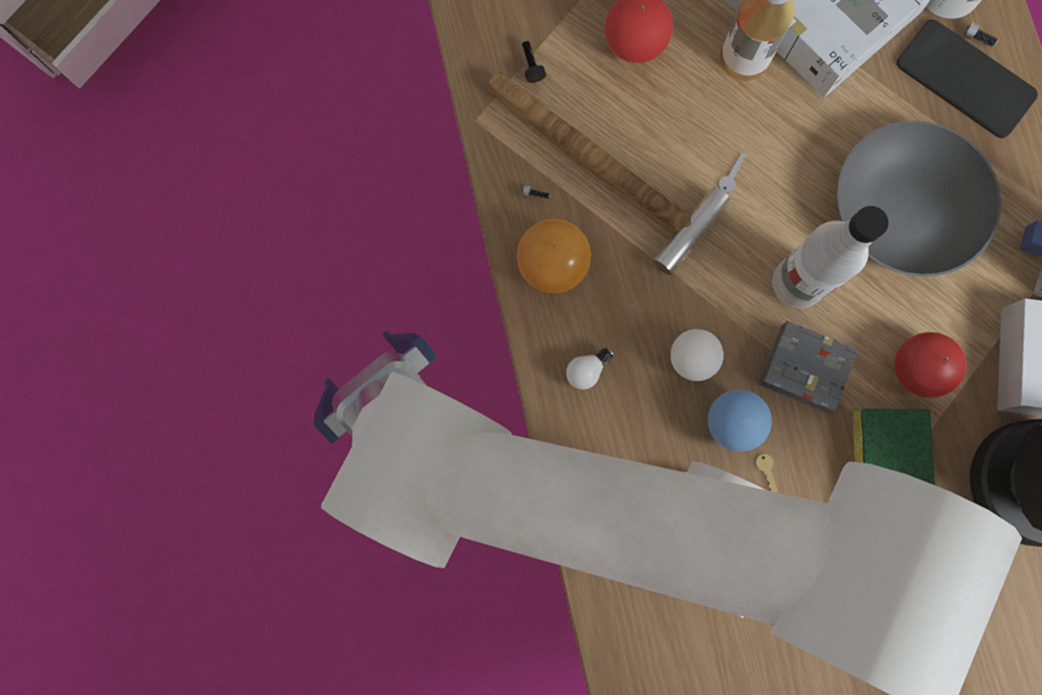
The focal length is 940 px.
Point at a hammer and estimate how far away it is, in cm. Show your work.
Pixel: (619, 176)
Edges: (496, 73), (701, 238)
Apparent span = √((701 - 496)² + (238 - 73)²) = 263 px
True span ≈ 30.4 cm
Distance = focal length · true span / apparent span = 940 · 30.4 / 263 = 108.7 cm
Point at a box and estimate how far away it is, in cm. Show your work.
Pixel: (808, 367)
Edges: (771, 352), (845, 382)
Apparent span = √((845 - 771)² + (382 - 352)²) = 80 px
True span ≈ 8.6 cm
Distance = focal length · true span / apparent span = 940 · 8.6 / 80 = 101.0 cm
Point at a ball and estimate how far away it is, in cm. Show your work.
Pixel: (739, 420)
Edges: (708, 420), (771, 420)
Apparent span = 771 - 708 = 63 px
True span ≈ 6.4 cm
Distance = focal length · true span / apparent span = 940 · 6.4 / 63 = 95.5 cm
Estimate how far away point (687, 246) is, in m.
1.048
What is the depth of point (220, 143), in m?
1.953
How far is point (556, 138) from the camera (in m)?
1.078
